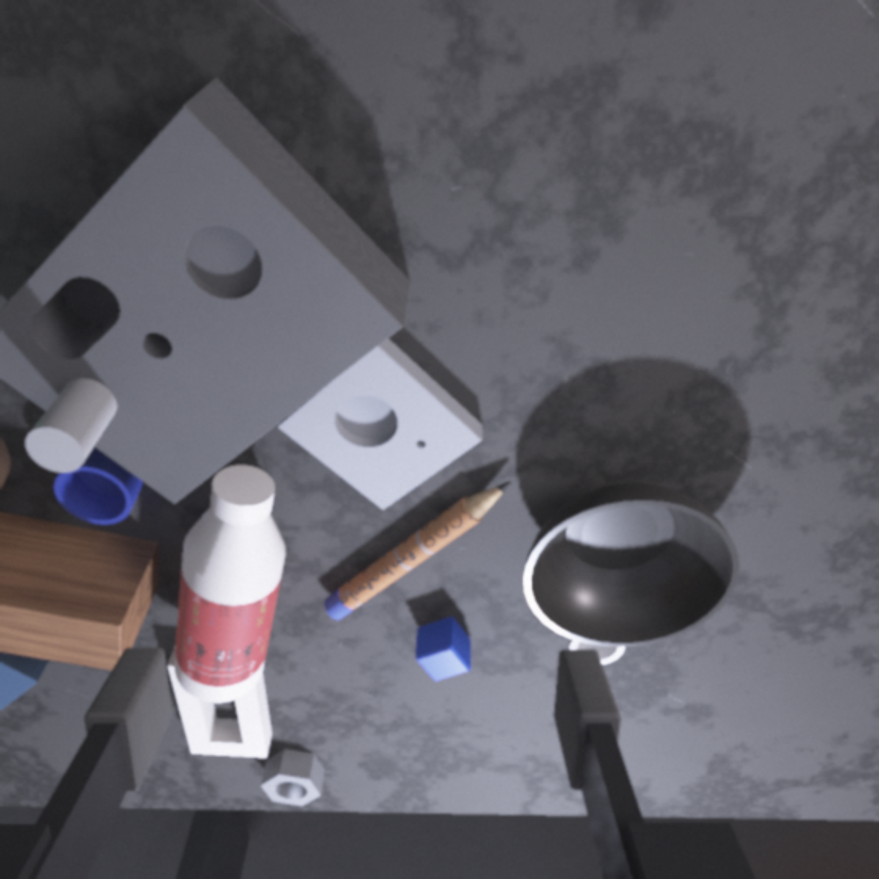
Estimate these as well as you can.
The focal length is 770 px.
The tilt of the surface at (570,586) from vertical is 41°.
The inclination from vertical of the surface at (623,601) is 37°.
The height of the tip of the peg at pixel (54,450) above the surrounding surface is 36 millimetres.
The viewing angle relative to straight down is 37°.
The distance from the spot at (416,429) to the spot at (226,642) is 161 millimetres.
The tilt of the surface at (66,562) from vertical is 0°.
